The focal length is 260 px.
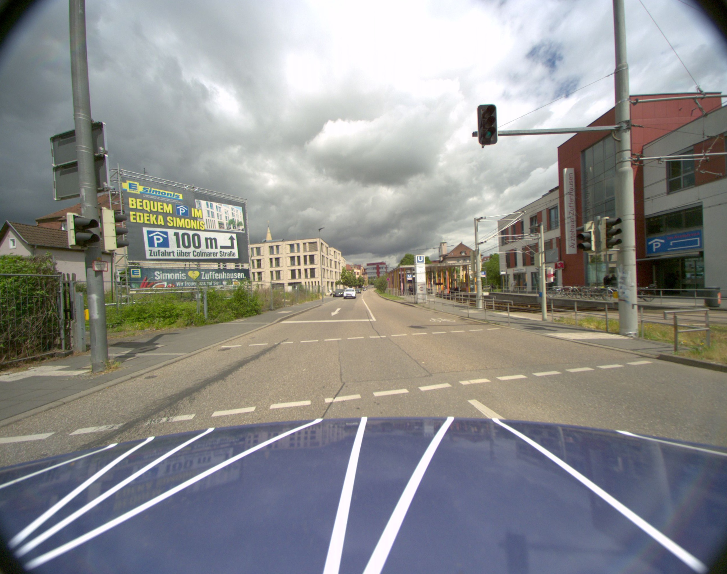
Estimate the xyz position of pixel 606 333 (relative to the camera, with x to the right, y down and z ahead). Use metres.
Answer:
(7.50, 1.34, 7.92)

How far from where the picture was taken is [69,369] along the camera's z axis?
5.63 metres

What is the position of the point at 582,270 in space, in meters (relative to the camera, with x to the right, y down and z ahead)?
(22.30, -1.99, 26.17)

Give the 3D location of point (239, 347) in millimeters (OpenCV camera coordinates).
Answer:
(-3738, 1706, 7607)

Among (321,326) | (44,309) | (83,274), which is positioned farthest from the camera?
(321,326)

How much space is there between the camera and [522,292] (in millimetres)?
32922

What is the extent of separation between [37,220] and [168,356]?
40750 millimetres

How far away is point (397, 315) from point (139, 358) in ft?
36.6

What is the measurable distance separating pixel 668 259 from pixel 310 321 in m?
25.9

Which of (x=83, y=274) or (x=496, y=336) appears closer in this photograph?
(x=83, y=274)

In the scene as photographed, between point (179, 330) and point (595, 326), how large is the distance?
1550 cm

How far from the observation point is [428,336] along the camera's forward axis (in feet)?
28.0

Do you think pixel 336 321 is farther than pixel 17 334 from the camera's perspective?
Yes

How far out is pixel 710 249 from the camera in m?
17.1

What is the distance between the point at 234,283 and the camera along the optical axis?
52.8 feet

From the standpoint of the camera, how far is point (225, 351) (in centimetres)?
712

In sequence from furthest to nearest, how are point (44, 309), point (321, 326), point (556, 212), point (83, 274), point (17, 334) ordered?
point (556, 212) > point (321, 326) > point (44, 309) > point (17, 334) > point (83, 274)

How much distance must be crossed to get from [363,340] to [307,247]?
60.6m

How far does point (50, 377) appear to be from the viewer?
514 cm

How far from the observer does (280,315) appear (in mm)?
14917

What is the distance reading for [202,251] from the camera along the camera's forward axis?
48.0ft

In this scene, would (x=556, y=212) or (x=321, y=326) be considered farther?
(x=556, y=212)

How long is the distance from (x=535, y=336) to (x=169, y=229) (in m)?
17.1
